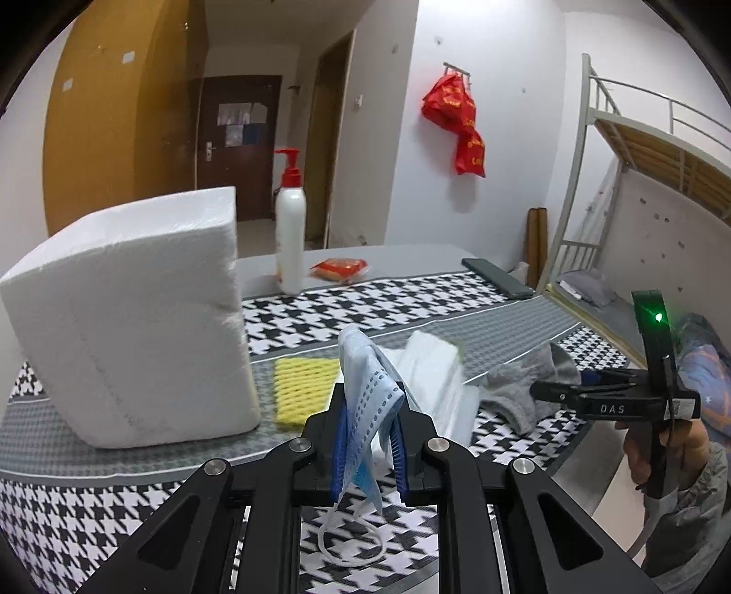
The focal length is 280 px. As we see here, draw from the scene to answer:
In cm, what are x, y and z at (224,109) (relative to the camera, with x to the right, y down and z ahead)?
(-177.4, -258.3, 243.5)

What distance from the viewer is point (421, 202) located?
144.4cm

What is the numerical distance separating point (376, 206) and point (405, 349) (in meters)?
1.413

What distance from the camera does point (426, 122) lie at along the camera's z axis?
1.182 meters

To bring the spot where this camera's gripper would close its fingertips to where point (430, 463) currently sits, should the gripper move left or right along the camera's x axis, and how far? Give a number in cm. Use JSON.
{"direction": "right", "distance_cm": 1.8}

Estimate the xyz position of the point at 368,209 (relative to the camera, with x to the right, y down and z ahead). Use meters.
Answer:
(0.003, -0.647, 1.584)

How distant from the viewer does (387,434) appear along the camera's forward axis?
0.097 metres

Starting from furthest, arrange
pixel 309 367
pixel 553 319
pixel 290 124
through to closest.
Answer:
pixel 290 124 > pixel 553 319 > pixel 309 367

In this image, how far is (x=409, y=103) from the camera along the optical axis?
3.565 feet

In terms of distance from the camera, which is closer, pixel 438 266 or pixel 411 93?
pixel 438 266

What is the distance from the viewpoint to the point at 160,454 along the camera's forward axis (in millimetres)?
158

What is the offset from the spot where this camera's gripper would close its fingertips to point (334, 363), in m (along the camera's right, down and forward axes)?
(-0.031, 0.008, 0.128)

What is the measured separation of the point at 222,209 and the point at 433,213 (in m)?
1.557

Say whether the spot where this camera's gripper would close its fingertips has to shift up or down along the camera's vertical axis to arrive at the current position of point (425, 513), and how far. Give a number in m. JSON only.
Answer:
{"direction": "down", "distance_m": 0.101}

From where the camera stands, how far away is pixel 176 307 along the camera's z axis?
0.402 ft

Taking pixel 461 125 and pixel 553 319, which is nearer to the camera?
pixel 553 319

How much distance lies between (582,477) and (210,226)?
33.9 centimetres

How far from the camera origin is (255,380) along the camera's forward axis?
0.247 m

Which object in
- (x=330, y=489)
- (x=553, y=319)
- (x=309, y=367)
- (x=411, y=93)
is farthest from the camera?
(x=411, y=93)

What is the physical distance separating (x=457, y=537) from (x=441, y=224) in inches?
67.46

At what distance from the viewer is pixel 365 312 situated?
370 millimetres

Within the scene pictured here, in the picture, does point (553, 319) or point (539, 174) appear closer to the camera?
point (553, 319)

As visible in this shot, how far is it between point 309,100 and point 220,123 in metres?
1.316

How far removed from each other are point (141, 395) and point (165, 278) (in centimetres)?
8.7

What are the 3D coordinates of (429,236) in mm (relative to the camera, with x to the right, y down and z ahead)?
(366, -484, 1596)

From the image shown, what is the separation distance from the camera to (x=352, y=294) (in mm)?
403

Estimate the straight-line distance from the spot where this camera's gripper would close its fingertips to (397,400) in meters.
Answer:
0.047
